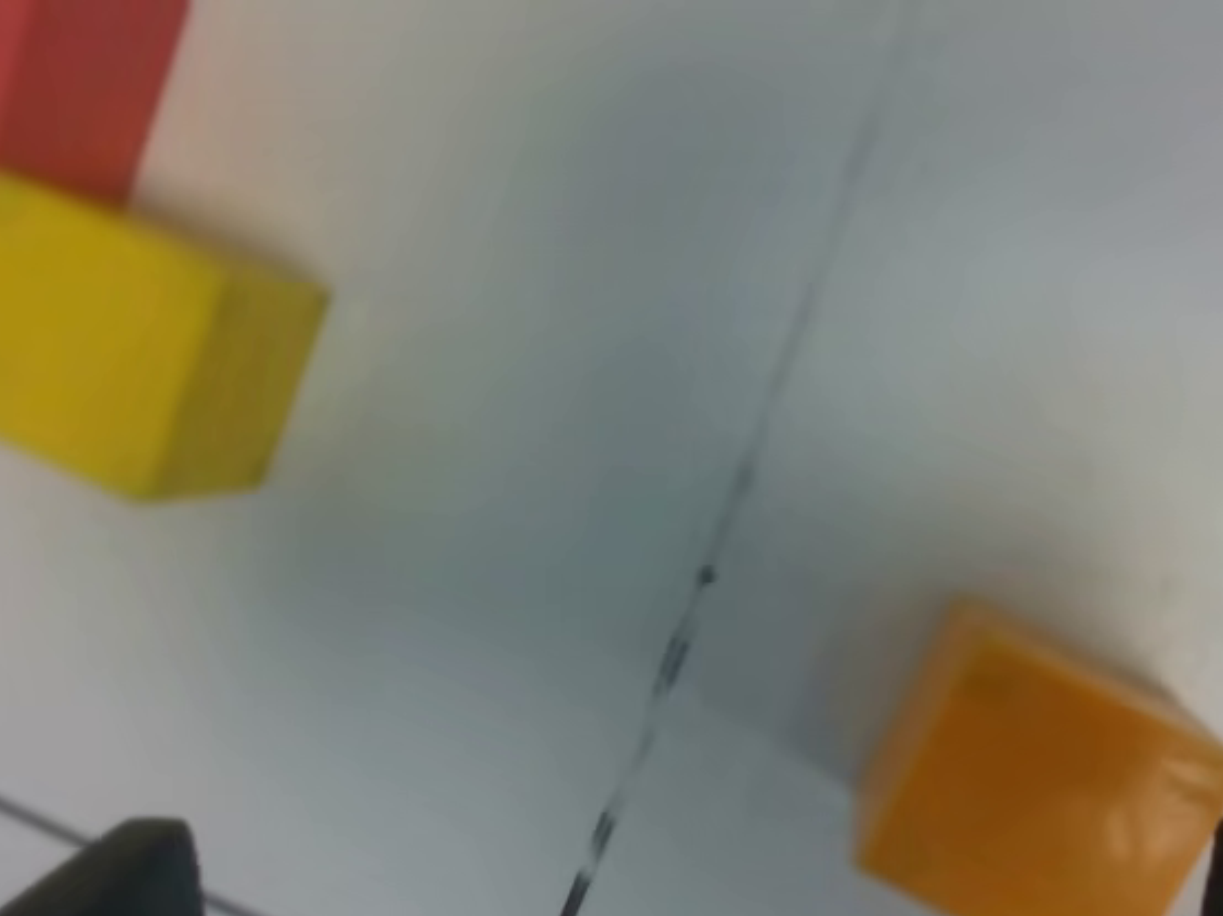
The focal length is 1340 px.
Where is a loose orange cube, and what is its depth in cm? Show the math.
Position in the image: (1040, 797)
Edges: (894, 720), (1186, 875)
Span in the image = √((1186 - 894)² + (875 - 720)²) = 331 px
Actual span ≈ 5.1 cm
Depth = focal length × actual span / span in the image = 1340 × 5.1 / 331 = 20.6 cm
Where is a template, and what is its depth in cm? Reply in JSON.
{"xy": [126, 345], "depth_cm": 21.6}
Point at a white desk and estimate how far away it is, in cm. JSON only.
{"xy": [1109, 268], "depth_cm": 22.3}
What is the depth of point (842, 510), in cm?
23.7
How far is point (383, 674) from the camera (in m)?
0.258
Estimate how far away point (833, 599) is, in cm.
23.9
